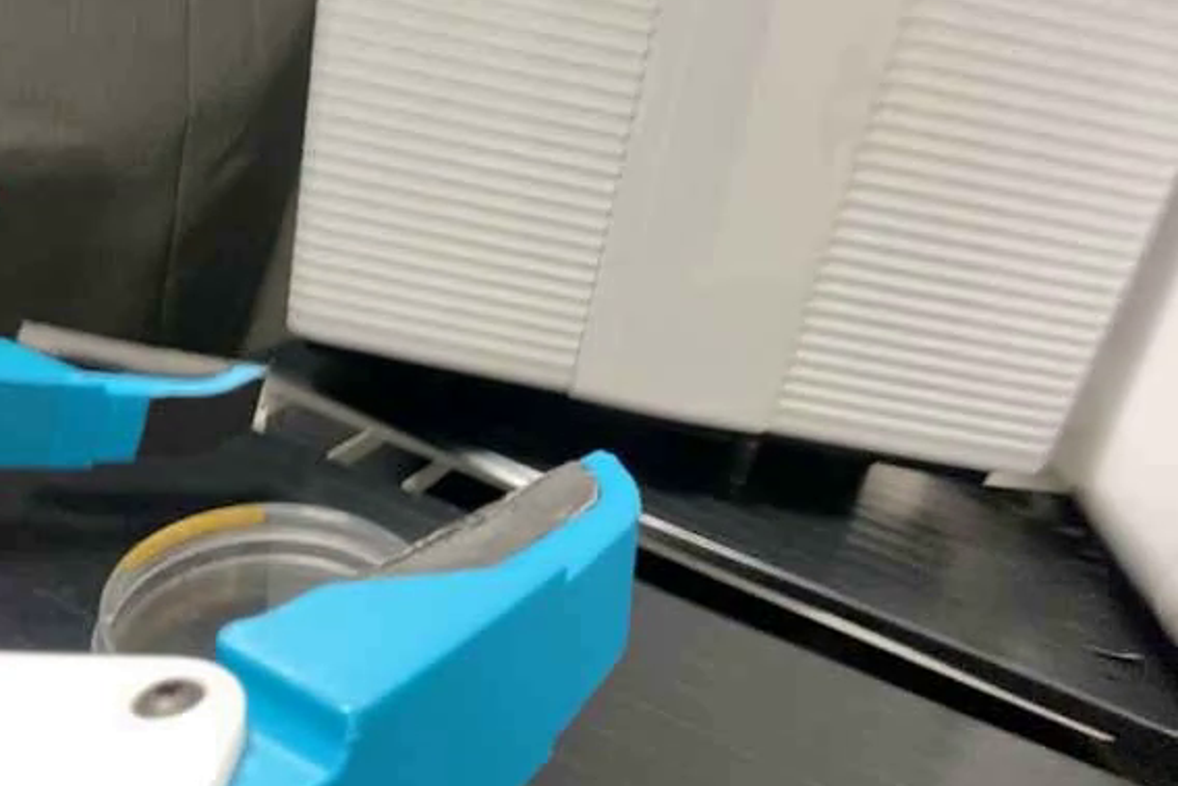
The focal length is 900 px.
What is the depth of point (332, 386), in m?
0.460
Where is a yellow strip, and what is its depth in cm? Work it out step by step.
Pixel: (245, 515)
Opposite edges: (127, 554), (260, 508)
Span in the image = sqrt((260 - 127)**2 + (554 - 508)**2) = 141 px
True span ~ 4.6 cm
Distance = focal length * true span / span in the image = 900 * 4.6 / 141 = 29.4 cm
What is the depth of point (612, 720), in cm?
27.3
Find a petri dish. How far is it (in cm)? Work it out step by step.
Pixel: (227, 563)
Opposite edges: (92, 644), (338, 510)
Span in the image = sqrt((338 - 92)**2 + (644 - 510)**2) = 280 px
True span ~ 9.4 cm
Distance = focal length * true span / span in the image = 900 * 9.4 / 280 = 30.2 cm
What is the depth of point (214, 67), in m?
0.703
